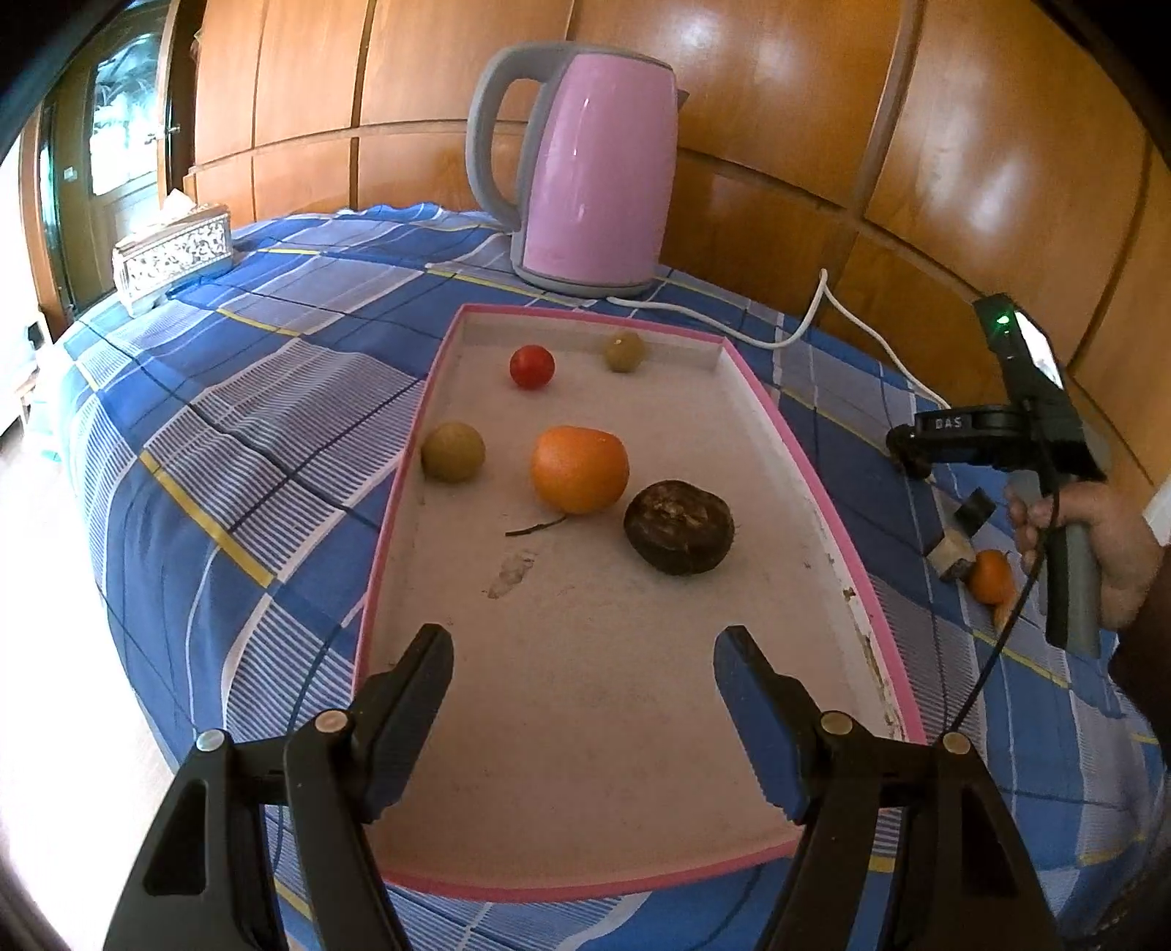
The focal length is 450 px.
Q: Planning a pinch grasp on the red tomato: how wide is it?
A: 26 mm
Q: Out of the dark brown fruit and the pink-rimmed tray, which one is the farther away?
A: the pink-rimmed tray
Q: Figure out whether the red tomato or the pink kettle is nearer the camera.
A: the red tomato
